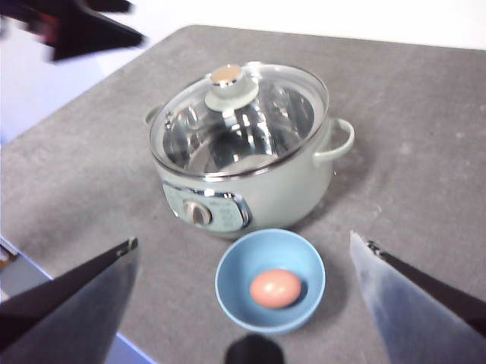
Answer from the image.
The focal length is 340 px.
Camera distance of the steamer at (281, 182)?
Answer:
It's about 15.4 inches away.
gripper aperture needed for the egg at (275, 287)?
Answer:
Looks like 2.3 inches.
How far are the steamer at (281, 182) and the plate at (228, 281) from each other?
Answer:
approx 5.2 inches
Width across the steamer at (281, 182), please.
Answer:
Probably around 9.7 inches.
